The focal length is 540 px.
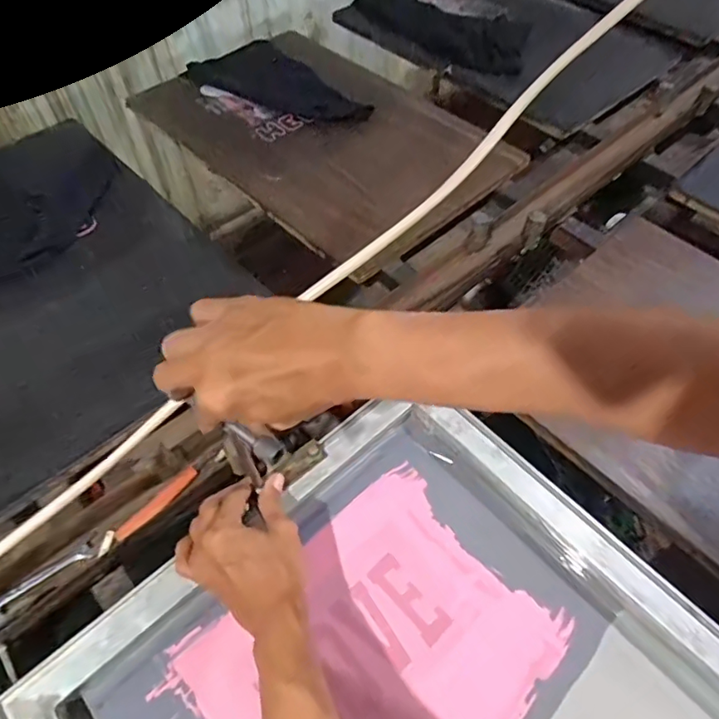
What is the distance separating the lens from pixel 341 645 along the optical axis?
0.461 metres

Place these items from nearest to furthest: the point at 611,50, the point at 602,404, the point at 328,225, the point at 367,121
the point at 602,404
the point at 328,225
the point at 367,121
the point at 611,50

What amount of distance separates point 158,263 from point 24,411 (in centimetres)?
25.5

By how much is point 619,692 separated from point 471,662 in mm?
122

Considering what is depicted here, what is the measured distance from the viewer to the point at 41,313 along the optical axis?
2.288ft

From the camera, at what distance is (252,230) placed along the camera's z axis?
767mm

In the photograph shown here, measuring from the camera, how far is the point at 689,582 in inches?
23.29

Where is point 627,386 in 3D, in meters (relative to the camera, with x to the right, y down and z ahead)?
(0.134, 0.014, 0.270)

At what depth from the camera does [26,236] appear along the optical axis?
2.432 ft

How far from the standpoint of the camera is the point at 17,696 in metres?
0.411

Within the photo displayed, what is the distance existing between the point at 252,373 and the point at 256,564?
0.607 ft

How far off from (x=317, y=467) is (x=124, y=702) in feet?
0.802

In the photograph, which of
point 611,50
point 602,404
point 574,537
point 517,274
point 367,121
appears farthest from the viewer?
point 611,50

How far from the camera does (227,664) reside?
0.454m

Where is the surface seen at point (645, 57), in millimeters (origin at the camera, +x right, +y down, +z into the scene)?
(626, -661, 1177)

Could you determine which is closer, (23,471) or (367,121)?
(23,471)

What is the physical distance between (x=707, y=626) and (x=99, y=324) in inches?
28.83

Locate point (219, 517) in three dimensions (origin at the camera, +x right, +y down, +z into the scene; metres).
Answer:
(-0.116, 0.131, 0.446)

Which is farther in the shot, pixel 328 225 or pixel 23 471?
pixel 328 225

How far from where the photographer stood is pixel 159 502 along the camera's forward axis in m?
0.529

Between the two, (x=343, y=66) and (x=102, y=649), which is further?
(x=343, y=66)

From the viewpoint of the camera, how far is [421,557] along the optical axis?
504mm

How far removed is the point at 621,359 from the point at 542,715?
334mm
